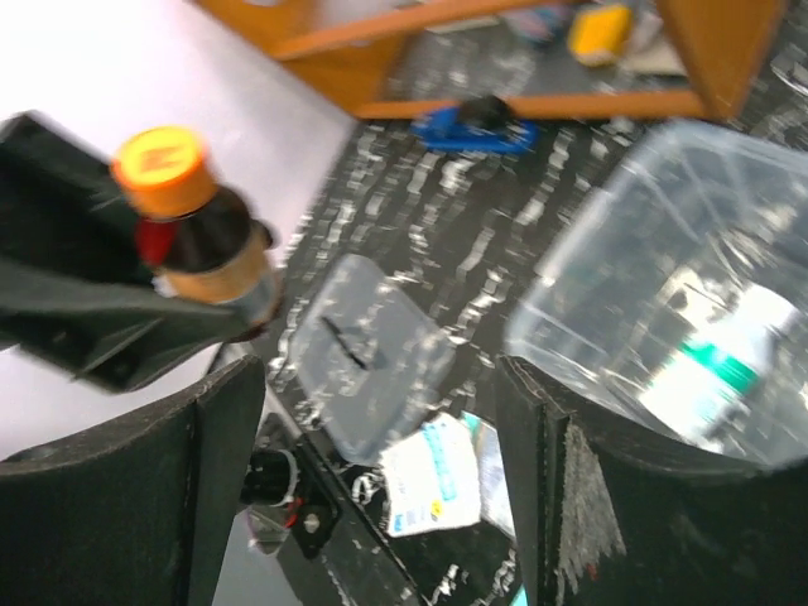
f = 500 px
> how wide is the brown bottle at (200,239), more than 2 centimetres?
yes
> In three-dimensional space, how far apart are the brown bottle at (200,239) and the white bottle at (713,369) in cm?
The distance of the brown bottle at (200,239) from the white bottle at (713,369) is about 28.6 centimetres.
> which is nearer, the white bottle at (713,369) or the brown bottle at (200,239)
Between the white bottle at (713,369) and the brown bottle at (200,239), the one that comes first in depth is the brown bottle.
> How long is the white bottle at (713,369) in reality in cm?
Measured end to end, the white bottle at (713,369) is approximately 9.9 centimetres.
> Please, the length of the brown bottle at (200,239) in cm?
Physically, the brown bottle at (200,239) is about 9.0 centimetres in length.
